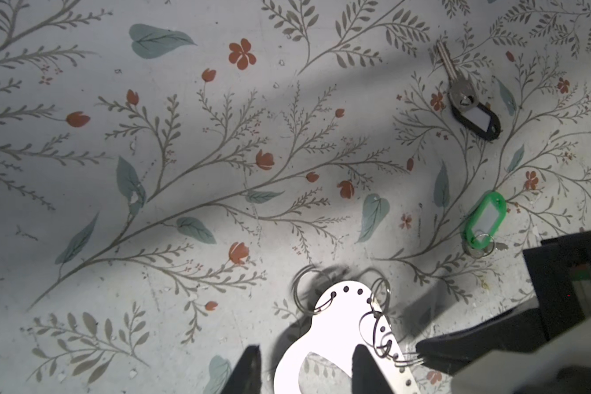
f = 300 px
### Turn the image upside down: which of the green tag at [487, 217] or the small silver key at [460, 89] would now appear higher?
The green tag.

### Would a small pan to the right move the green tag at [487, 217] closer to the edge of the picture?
No.

